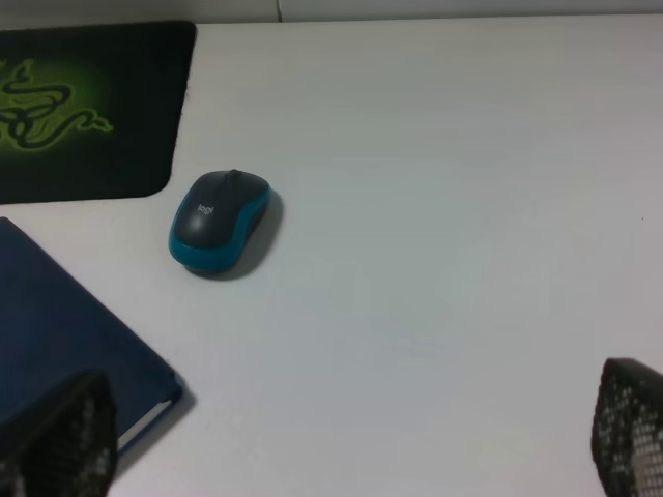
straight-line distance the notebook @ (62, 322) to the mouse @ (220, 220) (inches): 4.9
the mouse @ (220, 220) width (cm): 5.4
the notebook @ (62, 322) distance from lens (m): 0.420
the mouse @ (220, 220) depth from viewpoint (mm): 431
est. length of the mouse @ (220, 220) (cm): 8.3
